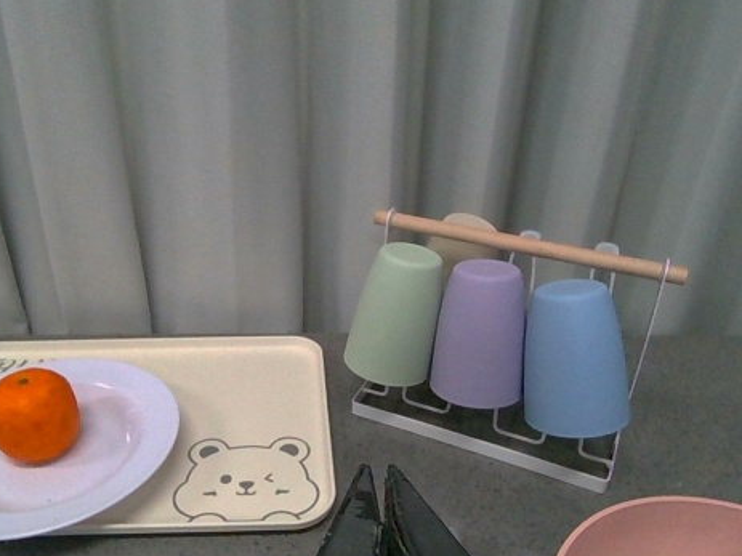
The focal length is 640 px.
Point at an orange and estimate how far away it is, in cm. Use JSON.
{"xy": [31, 409], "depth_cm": 50.5}
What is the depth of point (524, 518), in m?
0.492
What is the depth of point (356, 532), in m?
0.082
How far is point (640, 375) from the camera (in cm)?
66.5
